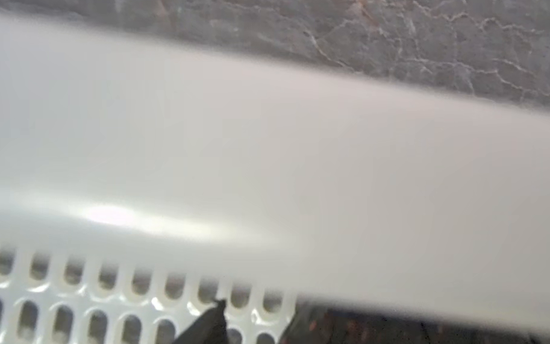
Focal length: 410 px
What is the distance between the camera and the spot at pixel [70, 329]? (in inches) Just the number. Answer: 5.9
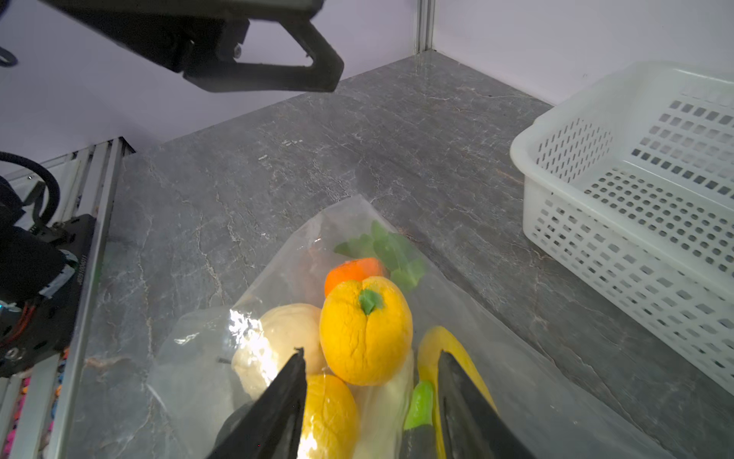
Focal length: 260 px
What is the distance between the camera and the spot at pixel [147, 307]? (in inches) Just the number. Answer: 11.1
